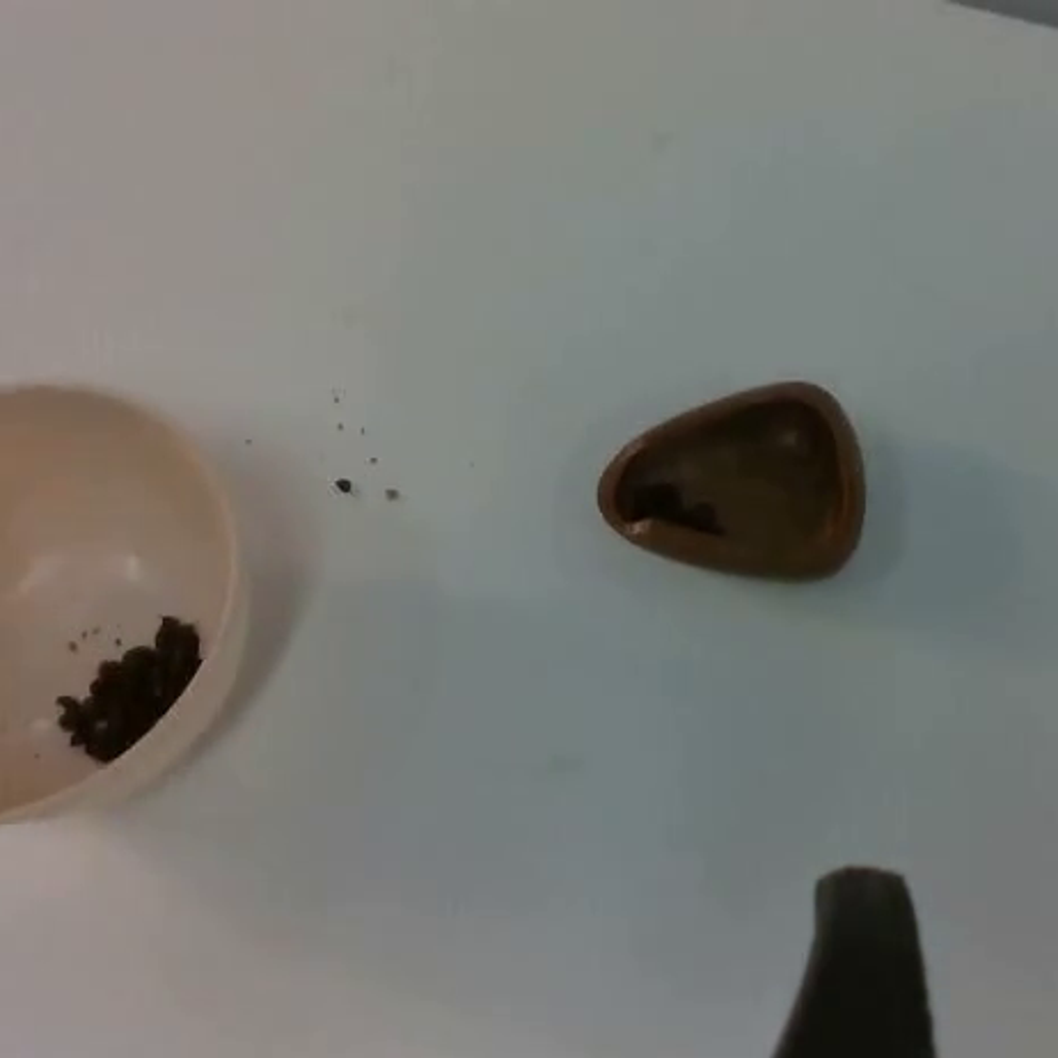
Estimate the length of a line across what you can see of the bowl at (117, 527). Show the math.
Real size ~ 13.0 cm
Opposite edges: (122, 399), (122, 798)
Size in pixels = 798 - 399 = 399 px
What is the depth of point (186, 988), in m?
0.451
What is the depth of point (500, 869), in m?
0.464
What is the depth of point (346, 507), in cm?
52.0
